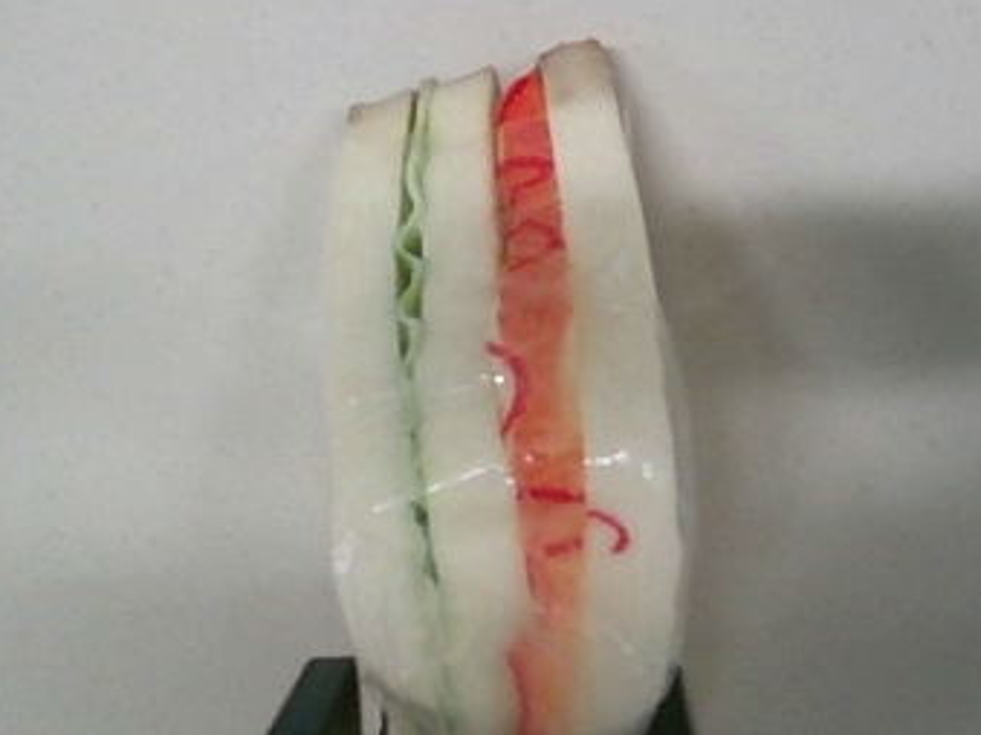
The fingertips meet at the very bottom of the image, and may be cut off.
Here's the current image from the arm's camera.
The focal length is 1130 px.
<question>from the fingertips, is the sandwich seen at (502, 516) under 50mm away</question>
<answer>Yes.</answer>
